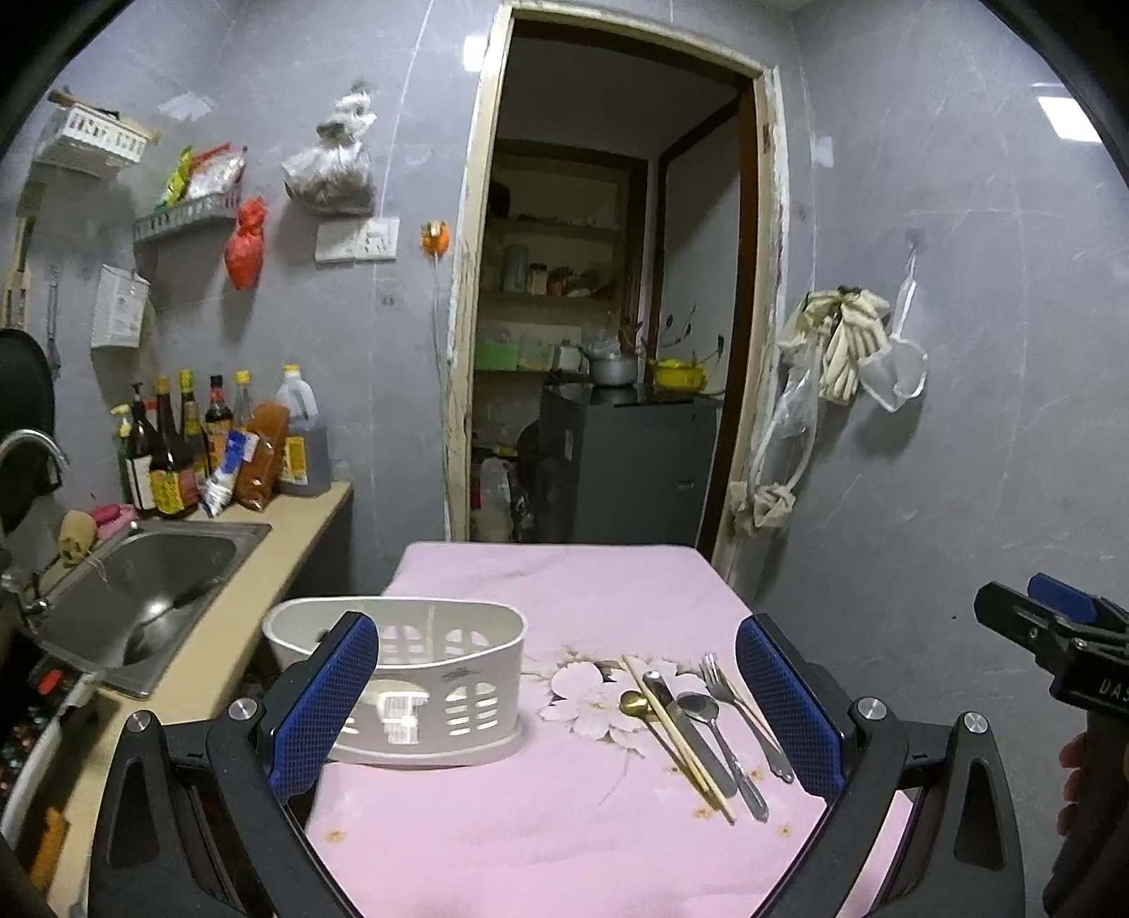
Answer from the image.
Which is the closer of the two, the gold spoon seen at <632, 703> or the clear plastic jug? gold spoon
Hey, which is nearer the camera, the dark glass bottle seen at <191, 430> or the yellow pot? dark glass bottle
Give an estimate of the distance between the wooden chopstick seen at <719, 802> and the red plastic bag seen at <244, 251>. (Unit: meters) 1.05
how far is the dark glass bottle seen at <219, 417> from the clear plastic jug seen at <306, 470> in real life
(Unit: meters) 0.25
